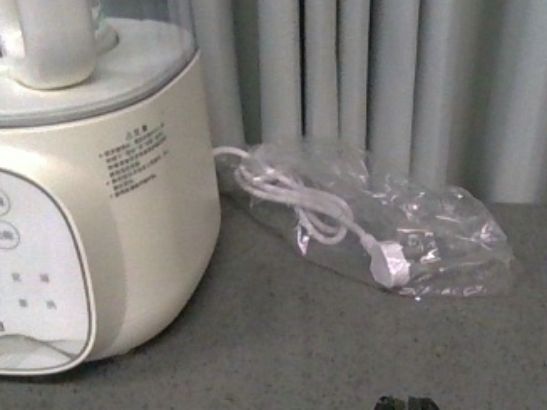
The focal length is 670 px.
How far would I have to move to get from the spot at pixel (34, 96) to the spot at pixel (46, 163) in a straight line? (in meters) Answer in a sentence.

The distance separating the spot at pixel (34, 96) and the spot at pixel (46, 163) is roughly 0.034m.

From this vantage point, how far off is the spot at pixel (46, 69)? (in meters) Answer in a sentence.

The spot at pixel (46, 69) appears at a camera distance of 0.336m.

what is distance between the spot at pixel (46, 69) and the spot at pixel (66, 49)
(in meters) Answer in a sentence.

Measured in 3D, the distance from the spot at pixel (46, 69) to the spot at pixel (66, 49) is 0.014m.

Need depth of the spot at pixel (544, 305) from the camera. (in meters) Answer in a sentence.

The spot at pixel (544, 305) has a depth from the camera of 0.457m.

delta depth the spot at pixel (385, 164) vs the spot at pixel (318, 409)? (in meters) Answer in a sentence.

Seen from the camera, the spot at pixel (385, 164) lies further off than the spot at pixel (318, 409) by about 0.197m.

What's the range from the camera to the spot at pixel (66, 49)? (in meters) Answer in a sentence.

Measured from the camera, the spot at pixel (66, 49) is 0.333m away.

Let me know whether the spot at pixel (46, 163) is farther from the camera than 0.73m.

no

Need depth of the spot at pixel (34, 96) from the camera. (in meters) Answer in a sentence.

The spot at pixel (34, 96) has a depth from the camera of 0.339m.

